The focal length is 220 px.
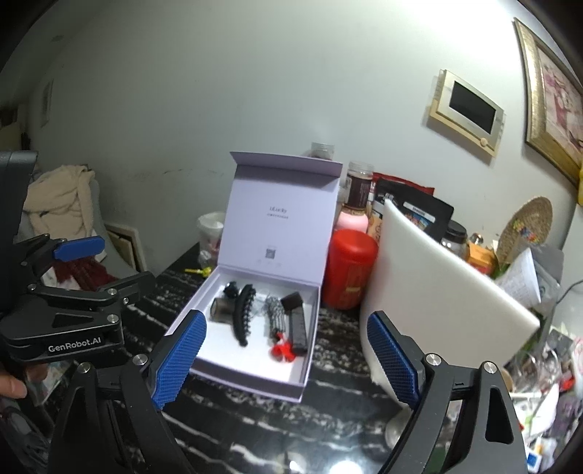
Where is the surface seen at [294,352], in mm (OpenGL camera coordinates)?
(11, -171, -343)

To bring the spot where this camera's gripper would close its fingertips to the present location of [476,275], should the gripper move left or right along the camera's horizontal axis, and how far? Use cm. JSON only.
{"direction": "right", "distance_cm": 20.3}

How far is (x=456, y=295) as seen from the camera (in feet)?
0.65

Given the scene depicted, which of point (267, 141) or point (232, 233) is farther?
point (267, 141)

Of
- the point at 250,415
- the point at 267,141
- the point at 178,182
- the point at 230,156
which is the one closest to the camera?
the point at 250,415

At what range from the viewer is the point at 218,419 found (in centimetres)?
24.0

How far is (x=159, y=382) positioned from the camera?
63 millimetres

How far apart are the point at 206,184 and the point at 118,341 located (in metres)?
0.66

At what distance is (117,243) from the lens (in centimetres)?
88.8

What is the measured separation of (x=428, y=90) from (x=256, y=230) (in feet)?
1.87

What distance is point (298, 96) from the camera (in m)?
0.49

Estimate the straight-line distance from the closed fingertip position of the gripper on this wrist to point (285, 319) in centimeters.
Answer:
31.4

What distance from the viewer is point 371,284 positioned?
16.46 inches

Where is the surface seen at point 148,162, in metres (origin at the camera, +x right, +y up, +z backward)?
(-0.526, 0.329, -0.688)

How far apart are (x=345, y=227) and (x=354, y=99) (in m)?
0.33

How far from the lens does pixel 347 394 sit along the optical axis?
0.29 meters

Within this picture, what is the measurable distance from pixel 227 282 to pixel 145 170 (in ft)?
2.00

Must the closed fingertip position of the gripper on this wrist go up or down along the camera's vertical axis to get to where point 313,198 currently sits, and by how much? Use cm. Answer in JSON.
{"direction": "up", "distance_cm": 13.7}

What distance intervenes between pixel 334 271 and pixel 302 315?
0.10 meters

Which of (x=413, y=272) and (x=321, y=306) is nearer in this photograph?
(x=413, y=272)

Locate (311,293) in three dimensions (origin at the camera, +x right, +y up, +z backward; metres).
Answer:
(0.050, -0.092, -0.455)

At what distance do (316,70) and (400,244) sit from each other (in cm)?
48.1

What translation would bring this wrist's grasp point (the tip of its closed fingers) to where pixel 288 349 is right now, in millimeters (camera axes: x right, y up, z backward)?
(0, -128, -212)

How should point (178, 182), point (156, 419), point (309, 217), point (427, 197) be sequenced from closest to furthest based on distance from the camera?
point (156, 419) < point (427, 197) < point (309, 217) < point (178, 182)

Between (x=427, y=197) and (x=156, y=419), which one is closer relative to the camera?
(x=156, y=419)

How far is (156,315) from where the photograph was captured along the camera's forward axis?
389mm

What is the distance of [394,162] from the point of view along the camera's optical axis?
50.3 centimetres
